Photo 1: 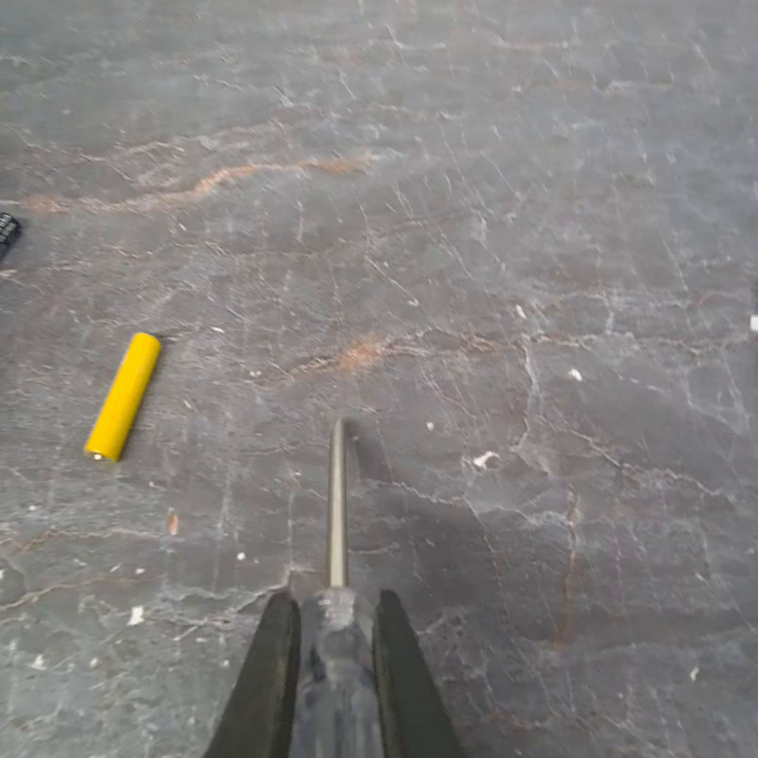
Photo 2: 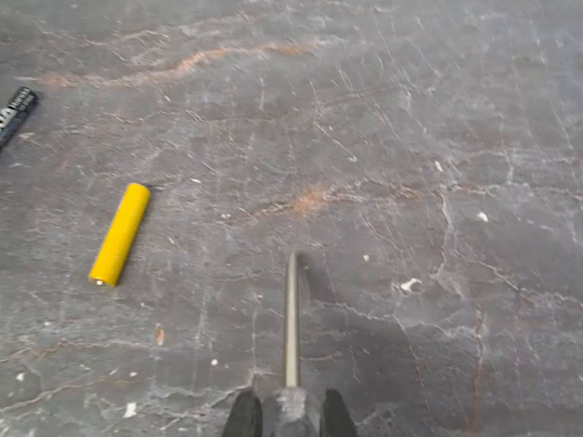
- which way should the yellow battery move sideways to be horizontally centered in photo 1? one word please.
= right
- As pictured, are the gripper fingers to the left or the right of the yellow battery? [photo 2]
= right
